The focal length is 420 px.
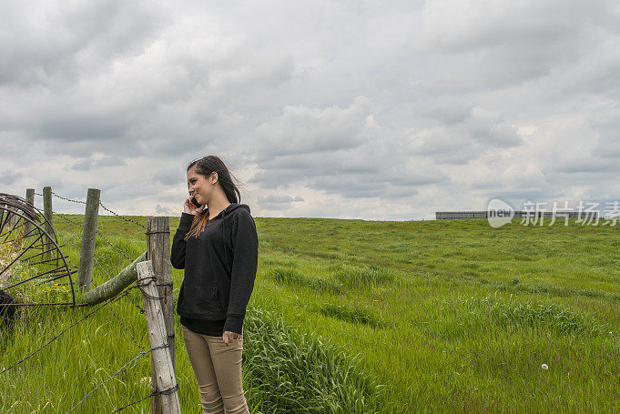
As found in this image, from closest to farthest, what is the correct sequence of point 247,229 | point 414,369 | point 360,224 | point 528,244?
1. point 247,229
2. point 414,369
3. point 528,244
4. point 360,224

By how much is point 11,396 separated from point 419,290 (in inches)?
362

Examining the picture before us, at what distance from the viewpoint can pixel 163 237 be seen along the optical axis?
11.8 feet

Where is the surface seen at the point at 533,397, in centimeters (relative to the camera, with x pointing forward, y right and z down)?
(503, 275, 234)

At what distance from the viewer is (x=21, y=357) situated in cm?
494

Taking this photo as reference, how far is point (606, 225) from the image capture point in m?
38.2

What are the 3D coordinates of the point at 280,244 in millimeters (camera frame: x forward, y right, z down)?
(28069, -1925, 2513)

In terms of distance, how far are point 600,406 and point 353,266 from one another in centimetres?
993

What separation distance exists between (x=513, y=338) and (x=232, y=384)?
5500 mm

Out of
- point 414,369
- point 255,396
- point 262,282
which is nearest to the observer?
point 255,396

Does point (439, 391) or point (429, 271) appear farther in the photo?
point (429, 271)

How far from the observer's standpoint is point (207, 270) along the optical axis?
3.28 metres

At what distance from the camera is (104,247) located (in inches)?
418

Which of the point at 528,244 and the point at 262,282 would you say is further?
the point at 528,244

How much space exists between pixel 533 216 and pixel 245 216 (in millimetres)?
52530

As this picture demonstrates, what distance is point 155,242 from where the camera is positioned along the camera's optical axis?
356 cm

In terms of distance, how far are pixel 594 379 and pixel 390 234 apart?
32.8 meters

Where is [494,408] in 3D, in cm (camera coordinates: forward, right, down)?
(475, 213, 234)

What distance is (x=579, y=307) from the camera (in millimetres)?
9747

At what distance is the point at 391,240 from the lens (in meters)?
32.4

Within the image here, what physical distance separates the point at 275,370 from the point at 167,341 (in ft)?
6.26

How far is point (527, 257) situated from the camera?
857 inches
